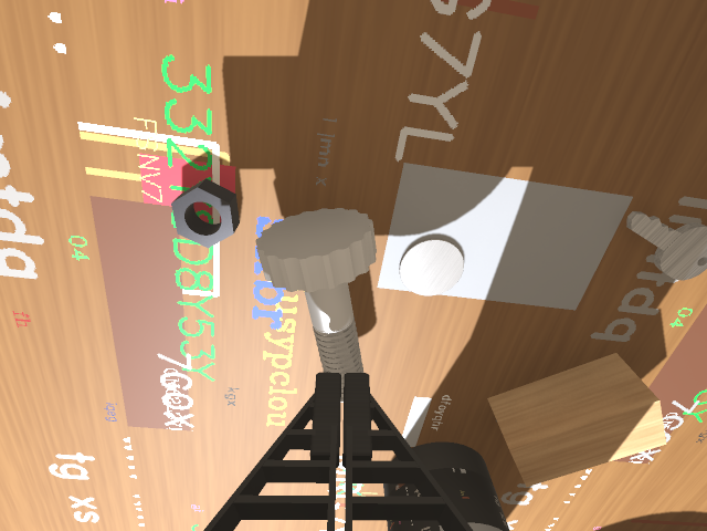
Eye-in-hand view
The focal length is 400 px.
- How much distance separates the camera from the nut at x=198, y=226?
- Approximately 5.6 inches.
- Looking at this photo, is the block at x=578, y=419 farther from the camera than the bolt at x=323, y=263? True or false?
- True.
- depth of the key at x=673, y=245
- Approximately 6.1 inches.
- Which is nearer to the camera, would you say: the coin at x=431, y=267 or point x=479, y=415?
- The coin at x=431, y=267.
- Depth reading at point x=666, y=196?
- Approximately 5.9 inches.
